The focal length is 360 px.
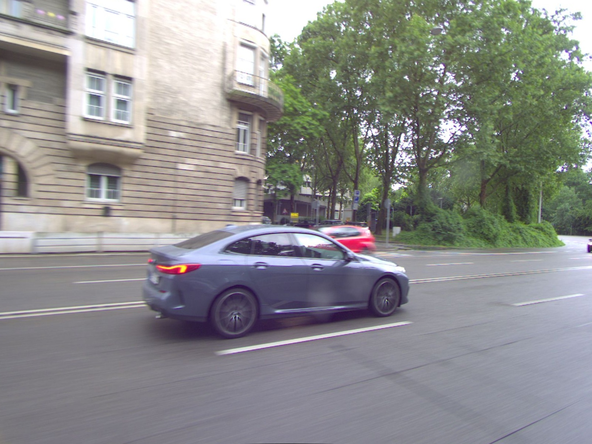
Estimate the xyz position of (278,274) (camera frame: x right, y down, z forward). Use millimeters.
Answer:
(-244, 696, 4989)

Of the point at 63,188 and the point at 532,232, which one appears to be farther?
the point at 532,232

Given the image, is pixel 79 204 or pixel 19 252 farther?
pixel 79 204

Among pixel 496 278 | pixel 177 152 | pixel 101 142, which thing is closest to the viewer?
pixel 496 278

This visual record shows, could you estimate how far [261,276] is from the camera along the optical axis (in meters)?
4.85

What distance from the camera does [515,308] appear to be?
22.2 feet

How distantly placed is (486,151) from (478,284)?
25626 mm

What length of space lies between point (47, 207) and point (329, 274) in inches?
594

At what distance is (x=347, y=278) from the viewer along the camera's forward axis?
19.4 feet

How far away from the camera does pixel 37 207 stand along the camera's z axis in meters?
15.3

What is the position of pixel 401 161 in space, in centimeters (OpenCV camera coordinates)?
(1335, -741, 4648)

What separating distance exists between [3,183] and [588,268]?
2311cm

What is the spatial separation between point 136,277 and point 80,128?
14.0m

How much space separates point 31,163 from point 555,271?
805 inches

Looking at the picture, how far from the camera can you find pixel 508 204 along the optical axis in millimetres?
42014

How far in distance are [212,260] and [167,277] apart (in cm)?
57

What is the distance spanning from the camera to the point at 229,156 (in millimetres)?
19738

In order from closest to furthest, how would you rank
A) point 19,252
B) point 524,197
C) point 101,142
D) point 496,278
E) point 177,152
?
point 496,278 → point 19,252 → point 101,142 → point 177,152 → point 524,197

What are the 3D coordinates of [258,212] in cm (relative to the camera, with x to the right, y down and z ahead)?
(-223, -55, 2130)

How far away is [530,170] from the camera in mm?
38129

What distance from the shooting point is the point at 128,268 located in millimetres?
4030

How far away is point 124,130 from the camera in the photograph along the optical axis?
53.0 ft

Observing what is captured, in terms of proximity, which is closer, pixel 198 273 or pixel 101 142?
pixel 198 273
